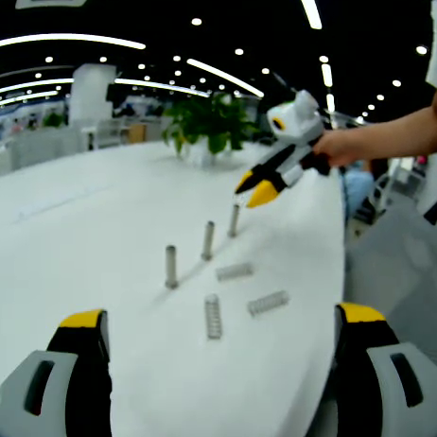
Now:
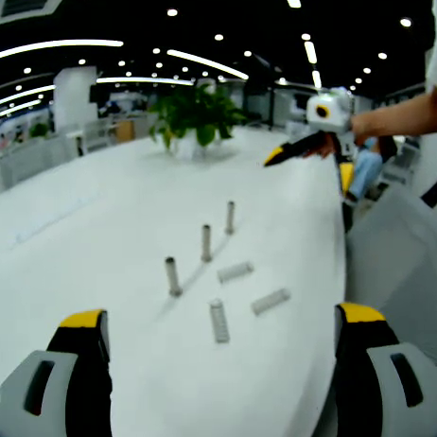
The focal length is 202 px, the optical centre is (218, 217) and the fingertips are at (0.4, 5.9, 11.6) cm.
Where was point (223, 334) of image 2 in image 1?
[217, 331]
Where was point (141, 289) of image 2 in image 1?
[137, 278]
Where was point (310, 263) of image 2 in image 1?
[310, 271]
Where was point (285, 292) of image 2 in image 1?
[283, 296]
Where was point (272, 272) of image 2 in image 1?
[272, 276]
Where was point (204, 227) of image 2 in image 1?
[208, 224]
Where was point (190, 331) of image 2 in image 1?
[183, 324]
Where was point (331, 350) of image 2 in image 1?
[330, 350]
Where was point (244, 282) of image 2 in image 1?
[242, 282]
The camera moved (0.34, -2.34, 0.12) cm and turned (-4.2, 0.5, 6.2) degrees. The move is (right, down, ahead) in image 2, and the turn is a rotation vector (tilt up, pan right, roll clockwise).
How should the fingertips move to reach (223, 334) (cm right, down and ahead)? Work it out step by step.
Match in image 1: (217, 331)
Lens distortion: too large to triangulate
Depth ≈ 19.0 cm
Right of the camera ≈ 0.6 cm
Down from the camera ≈ 12.6 cm
Offset = (right, down, depth) - fingertips = (0.6, 12.6, 19.0) - (0.4, 5.9, 11.6) = (0.2, 6.7, 7.4) cm
Would closing now pinch that exact spot? no
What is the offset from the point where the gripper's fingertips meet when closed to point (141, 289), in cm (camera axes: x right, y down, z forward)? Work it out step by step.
Match in image 1: (137, 278)
Lens distortion: too large to triangulate
Depth ≈ 23.6 cm
Right of the camera ≈ -10.0 cm
Down from the camera ≈ 9.4 cm
Offset = (right, down, depth) - fingertips = (-10.0, 9.4, 23.6) - (0.4, 5.9, 11.6) = (-10.4, 3.5, 12.0) cm
Would closing now pinch that exact spot? no
